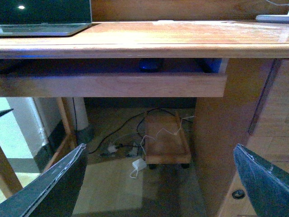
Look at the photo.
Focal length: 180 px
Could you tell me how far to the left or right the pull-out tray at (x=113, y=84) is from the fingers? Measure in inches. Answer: I'd say 3.0 inches to the left.
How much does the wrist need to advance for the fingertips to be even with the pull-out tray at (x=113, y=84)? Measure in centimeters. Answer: Approx. 28.0 centimeters.
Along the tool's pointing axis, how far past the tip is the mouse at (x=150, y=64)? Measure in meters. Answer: Still 0.301 meters.
